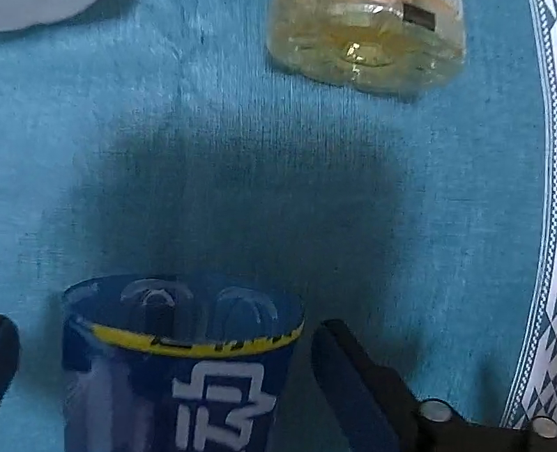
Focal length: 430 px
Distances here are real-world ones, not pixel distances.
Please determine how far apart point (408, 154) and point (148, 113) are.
95 millimetres.
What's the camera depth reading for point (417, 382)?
168 millimetres.
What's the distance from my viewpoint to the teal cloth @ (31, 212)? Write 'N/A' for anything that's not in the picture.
128 millimetres.
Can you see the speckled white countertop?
Nope.
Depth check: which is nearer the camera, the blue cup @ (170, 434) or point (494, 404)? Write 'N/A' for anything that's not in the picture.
The blue cup @ (170, 434).
